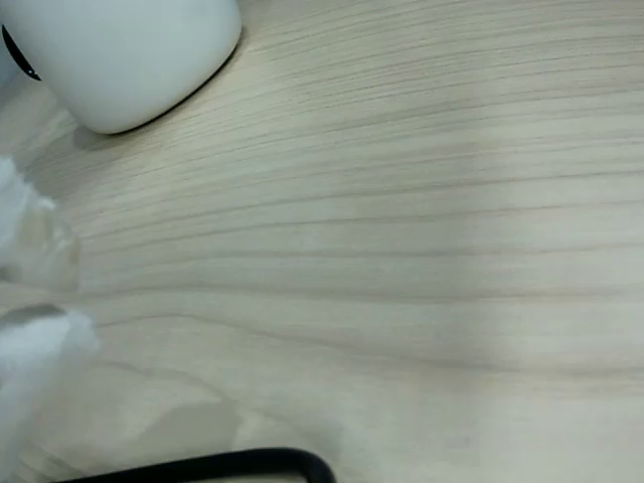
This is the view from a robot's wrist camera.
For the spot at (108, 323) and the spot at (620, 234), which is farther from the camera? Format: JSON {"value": "spot at (108, 323)"}
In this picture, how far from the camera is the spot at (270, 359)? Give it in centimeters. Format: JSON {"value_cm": 12.4}
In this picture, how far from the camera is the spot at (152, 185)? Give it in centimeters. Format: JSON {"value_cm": 20.2}
